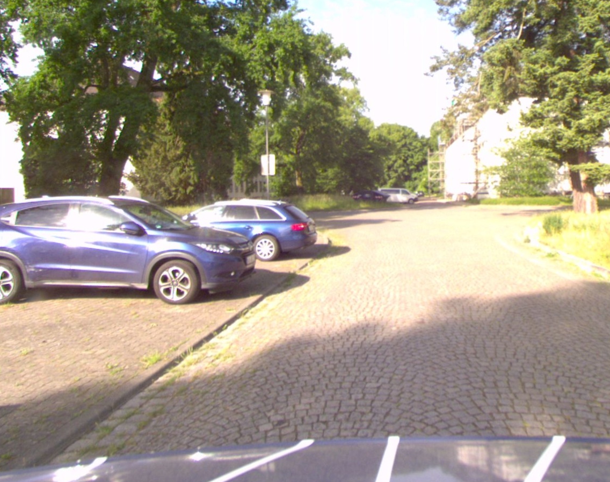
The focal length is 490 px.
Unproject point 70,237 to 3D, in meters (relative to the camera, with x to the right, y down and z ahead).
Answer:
(-3.24, -0.09, 7.81)

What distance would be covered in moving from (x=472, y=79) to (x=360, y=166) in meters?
55.1

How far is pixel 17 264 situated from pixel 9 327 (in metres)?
0.96

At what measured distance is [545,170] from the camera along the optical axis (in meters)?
43.6

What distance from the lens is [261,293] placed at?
909 centimetres

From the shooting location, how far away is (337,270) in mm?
11114

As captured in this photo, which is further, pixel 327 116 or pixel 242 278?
pixel 327 116

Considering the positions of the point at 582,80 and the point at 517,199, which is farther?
the point at 517,199

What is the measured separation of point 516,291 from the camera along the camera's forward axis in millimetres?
7627

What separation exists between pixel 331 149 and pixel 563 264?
2052 inches

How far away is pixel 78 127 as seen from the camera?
25.6m

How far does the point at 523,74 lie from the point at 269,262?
13.4 meters

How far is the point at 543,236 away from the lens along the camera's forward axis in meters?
13.5

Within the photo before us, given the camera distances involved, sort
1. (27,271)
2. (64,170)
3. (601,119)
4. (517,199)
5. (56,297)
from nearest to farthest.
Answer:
(27,271)
(56,297)
(601,119)
(64,170)
(517,199)

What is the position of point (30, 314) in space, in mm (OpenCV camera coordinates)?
(-3889, 1031, 8235)

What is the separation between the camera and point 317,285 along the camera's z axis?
9.66 meters

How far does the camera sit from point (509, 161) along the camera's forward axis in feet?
145

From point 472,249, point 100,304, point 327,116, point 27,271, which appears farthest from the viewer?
point 327,116

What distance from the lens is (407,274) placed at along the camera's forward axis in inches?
387

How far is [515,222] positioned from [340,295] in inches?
699

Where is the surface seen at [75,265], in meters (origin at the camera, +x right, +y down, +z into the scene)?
(-3.14, 0.31, 7.82)

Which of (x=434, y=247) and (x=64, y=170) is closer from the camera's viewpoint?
(x=434, y=247)

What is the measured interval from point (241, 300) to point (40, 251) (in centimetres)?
293
